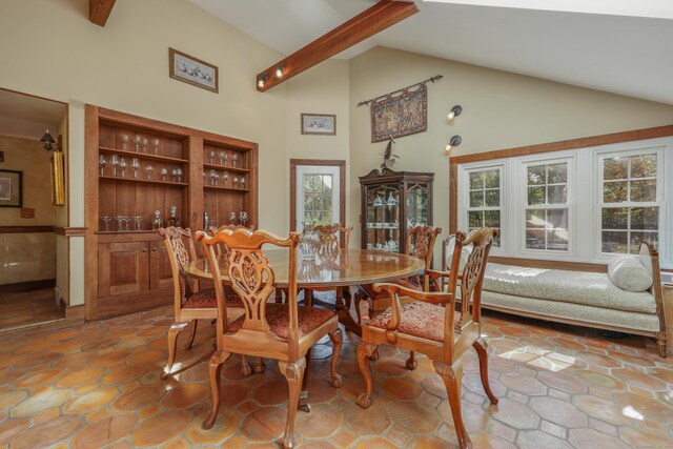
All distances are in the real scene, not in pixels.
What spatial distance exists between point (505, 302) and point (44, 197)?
6444mm

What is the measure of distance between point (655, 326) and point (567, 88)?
2.49 m

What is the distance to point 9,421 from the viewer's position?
59.1 inches

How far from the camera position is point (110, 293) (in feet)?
10.1

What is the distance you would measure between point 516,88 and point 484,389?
346 centimetres

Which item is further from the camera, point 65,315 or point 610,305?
point 65,315

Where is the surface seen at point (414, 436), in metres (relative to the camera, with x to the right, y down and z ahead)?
(0.38, 1.03, 1.40)

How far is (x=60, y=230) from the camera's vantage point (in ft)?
10.2

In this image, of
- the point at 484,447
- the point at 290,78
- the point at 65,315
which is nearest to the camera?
the point at 484,447

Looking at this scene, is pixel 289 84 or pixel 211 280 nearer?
pixel 211 280

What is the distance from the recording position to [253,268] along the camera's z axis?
4.37 ft

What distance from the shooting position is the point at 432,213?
427 cm

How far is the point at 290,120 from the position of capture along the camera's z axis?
5.05 metres

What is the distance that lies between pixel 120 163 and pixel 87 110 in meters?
0.62

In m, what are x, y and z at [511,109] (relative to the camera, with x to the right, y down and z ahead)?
(2.16, -1.42, 3.57)

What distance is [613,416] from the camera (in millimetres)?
1532

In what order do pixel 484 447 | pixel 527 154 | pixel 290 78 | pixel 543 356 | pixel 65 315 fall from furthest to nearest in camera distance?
pixel 290 78 > pixel 527 154 > pixel 65 315 > pixel 543 356 > pixel 484 447

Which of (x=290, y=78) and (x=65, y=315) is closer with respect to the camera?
(x=65, y=315)

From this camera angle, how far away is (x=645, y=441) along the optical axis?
53.8 inches

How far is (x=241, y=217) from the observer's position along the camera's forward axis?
14.7ft

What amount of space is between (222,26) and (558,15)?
404cm

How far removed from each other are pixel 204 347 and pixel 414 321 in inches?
69.7

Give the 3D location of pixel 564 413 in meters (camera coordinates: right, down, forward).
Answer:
(1.23, 1.02, 1.56)
